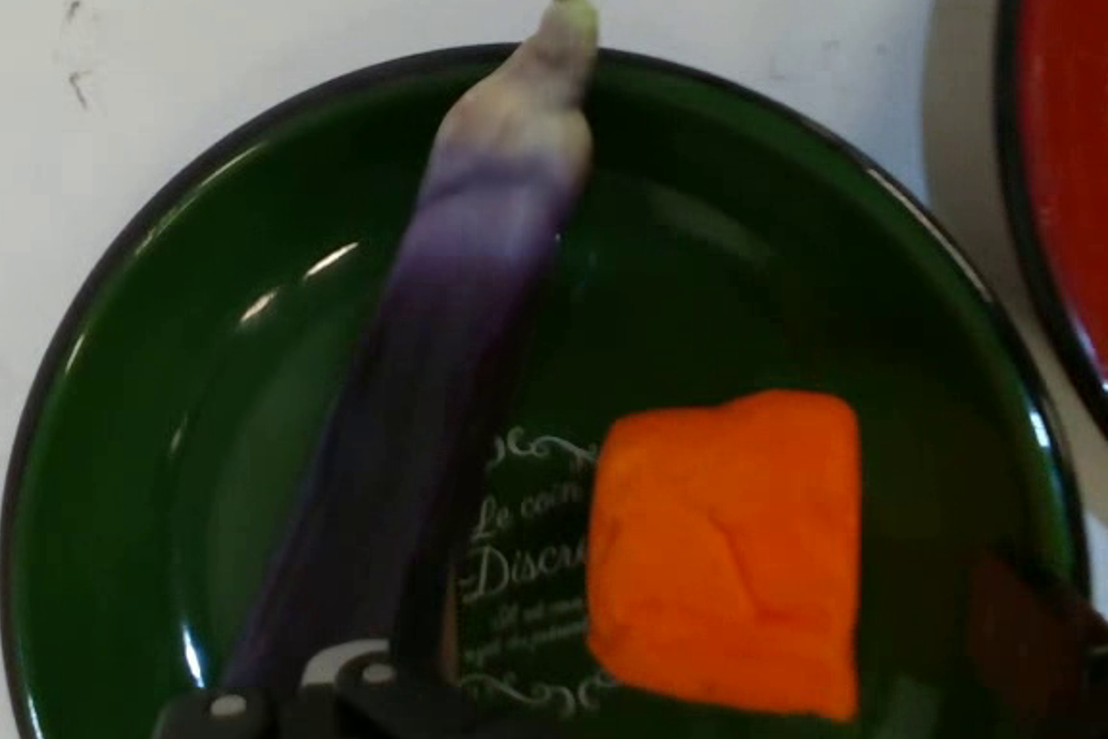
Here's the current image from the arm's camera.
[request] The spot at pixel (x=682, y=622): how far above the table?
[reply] 5.7 centimeters
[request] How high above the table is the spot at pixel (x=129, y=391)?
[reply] 2.0 centimeters
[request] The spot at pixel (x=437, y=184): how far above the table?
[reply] 4.3 centimeters
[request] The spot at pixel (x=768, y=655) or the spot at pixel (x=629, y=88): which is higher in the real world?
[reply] The spot at pixel (x=768, y=655)
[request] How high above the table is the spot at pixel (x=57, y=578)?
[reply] 2.6 centimeters
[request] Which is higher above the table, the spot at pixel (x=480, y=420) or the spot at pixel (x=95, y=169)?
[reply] The spot at pixel (x=480, y=420)
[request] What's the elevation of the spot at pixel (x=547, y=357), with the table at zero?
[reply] 0.0 centimeters
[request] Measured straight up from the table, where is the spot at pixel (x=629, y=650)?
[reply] 5.3 centimeters
